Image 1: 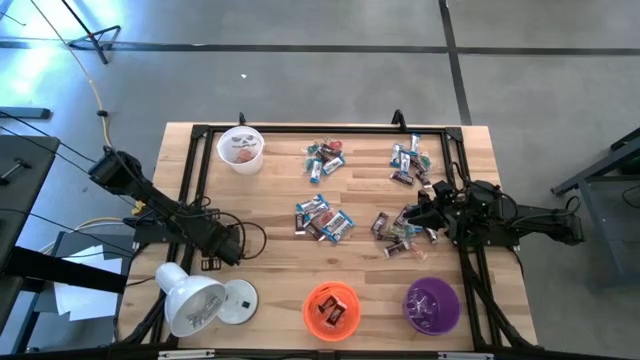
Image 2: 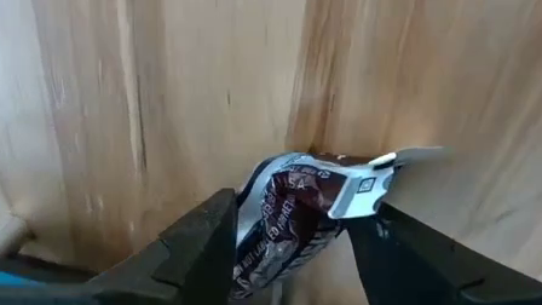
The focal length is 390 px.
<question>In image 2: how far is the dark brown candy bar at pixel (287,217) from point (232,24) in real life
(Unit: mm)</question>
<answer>47 millimetres</answer>
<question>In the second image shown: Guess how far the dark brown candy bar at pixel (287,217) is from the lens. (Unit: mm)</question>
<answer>93 millimetres</answer>
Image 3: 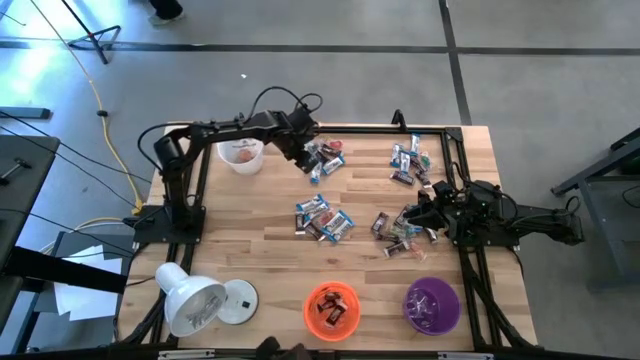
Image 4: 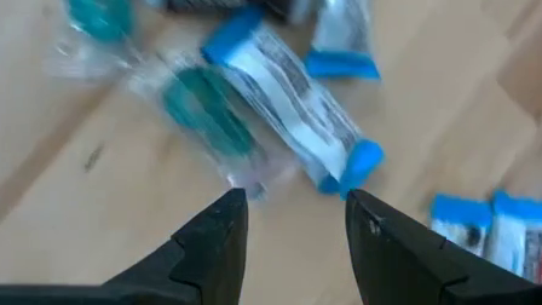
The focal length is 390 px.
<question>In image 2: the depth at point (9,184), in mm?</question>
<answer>132 millimetres</answer>
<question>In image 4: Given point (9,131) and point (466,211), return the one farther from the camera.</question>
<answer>point (466,211)</answer>
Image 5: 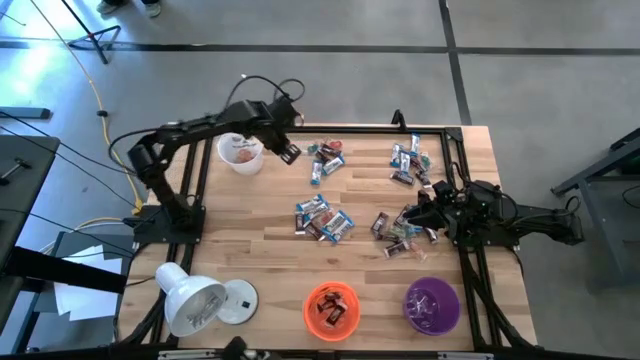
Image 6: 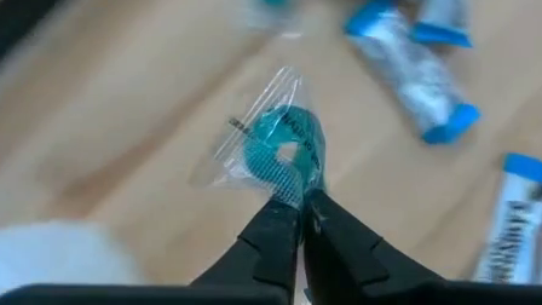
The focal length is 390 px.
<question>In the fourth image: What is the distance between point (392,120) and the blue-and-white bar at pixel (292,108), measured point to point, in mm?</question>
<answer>59 millimetres</answer>
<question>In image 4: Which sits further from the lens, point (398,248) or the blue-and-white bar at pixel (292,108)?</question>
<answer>the blue-and-white bar at pixel (292,108)</answer>
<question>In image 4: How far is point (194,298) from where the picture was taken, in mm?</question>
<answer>55 millimetres</answer>
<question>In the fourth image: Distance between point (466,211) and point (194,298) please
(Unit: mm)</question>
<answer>183 millimetres</answer>
